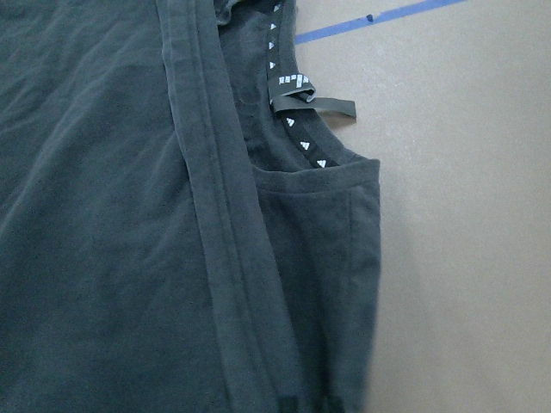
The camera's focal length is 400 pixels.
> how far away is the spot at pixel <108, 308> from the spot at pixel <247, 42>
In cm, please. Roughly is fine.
22 cm
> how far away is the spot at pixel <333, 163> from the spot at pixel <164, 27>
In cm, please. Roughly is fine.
18 cm
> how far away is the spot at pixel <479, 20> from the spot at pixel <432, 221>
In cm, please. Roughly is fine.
17 cm
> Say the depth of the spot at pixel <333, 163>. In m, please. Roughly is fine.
0.25 m
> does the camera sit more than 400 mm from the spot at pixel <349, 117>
no
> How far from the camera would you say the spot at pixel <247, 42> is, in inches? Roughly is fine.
12 in
